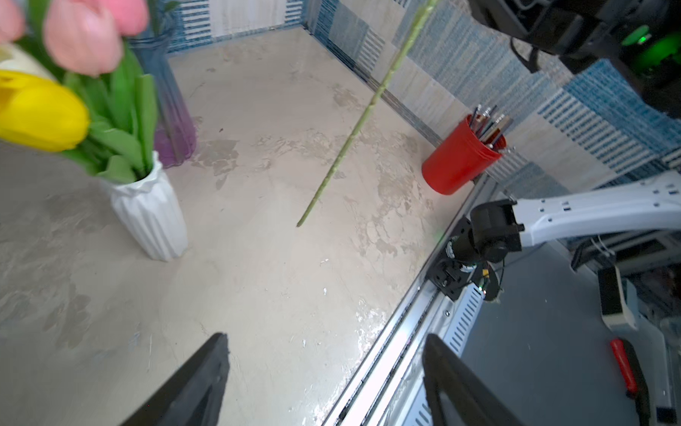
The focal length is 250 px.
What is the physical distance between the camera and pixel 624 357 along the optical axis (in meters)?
0.573

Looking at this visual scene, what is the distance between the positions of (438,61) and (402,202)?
15.06 inches

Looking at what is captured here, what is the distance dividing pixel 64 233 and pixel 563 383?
867 mm

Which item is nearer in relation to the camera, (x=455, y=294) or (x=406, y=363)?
(x=406, y=363)

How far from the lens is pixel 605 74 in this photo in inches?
19.86

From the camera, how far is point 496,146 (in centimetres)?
57.4

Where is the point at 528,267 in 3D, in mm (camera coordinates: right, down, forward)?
(441, 118, 626)

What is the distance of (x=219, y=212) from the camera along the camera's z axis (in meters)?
0.431

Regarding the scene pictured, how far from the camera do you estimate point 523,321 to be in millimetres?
547

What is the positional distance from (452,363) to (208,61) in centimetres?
73.2

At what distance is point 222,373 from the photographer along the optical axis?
86mm

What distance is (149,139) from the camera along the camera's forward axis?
0.716 ft

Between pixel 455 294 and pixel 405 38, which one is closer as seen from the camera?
pixel 455 294

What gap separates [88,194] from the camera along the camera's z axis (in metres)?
0.372

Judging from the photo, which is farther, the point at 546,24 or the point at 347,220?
the point at 347,220

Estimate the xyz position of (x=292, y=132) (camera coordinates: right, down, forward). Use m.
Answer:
(-0.112, -0.174, 0.572)

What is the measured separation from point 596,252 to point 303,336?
2.426ft

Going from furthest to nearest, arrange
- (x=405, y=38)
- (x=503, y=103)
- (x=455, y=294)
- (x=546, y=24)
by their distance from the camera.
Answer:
(x=405, y=38), (x=503, y=103), (x=455, y=294), (x=546, y=24)

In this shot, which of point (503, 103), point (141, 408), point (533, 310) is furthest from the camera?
point (503, 103)

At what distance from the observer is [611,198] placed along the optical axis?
385 millimetres

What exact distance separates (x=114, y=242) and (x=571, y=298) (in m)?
0.912

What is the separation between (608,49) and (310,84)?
2.005ft

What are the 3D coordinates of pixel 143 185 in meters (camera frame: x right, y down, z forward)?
(-0.189, -0.025, 0.234)
